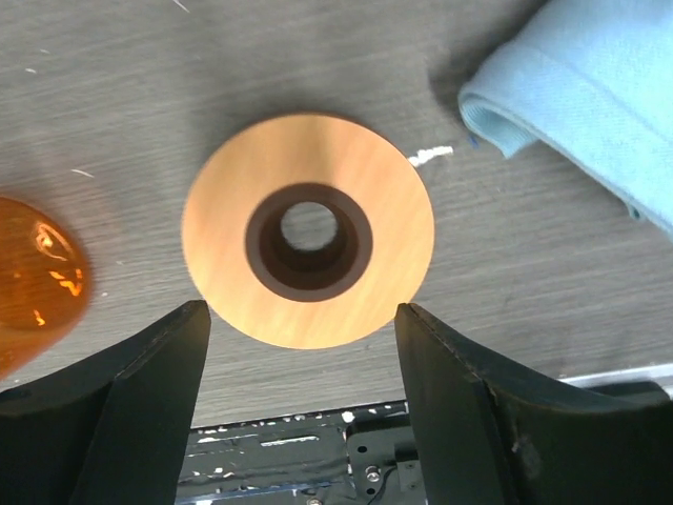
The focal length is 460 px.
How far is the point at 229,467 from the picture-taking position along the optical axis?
0.311m

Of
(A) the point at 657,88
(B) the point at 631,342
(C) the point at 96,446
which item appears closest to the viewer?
(C) the point at 96,446

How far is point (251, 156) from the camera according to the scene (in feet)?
0.657

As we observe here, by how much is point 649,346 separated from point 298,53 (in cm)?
26.4

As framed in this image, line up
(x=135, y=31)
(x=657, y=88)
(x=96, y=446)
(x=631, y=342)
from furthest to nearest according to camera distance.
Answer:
(x=631, y=342)
(x=135, y=31)
(x=657, y=88)
(x=96, y=446)

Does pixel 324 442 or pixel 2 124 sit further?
pixel 324 442

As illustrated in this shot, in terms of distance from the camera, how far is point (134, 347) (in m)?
0.099

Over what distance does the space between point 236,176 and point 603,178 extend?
14.9 cm

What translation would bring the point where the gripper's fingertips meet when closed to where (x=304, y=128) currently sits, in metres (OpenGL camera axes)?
(-0.002, 0.073, -0.048)

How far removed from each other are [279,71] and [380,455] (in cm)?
24.0

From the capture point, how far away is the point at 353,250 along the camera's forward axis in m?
0.224

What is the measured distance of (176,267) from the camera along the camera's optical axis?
24.8 cm

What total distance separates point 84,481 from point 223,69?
186 mm

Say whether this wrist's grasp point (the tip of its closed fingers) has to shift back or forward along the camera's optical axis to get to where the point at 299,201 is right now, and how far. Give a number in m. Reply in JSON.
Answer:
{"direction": "forward", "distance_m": 0.066}

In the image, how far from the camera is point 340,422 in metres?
0.297

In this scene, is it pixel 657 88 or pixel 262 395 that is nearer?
pixel 657 88

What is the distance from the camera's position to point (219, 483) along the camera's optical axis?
0.316m

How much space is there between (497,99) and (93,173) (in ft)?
0.631

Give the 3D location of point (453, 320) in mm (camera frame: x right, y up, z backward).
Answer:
(68, -40, -269)

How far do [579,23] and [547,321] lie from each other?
163 mm

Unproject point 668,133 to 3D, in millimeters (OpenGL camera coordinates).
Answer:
(120, 43, -171)

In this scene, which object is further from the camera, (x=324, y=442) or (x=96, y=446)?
(x=324, y=442)

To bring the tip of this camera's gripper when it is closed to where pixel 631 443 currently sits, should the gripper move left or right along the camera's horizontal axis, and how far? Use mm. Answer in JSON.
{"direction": "right", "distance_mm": 43}

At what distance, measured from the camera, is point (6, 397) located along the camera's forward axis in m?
0.070

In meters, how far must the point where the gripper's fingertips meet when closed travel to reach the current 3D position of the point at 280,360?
0.137

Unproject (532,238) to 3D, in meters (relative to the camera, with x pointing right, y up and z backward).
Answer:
(0.105, 0.008, -0.250)

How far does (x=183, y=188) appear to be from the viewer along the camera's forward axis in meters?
0.230
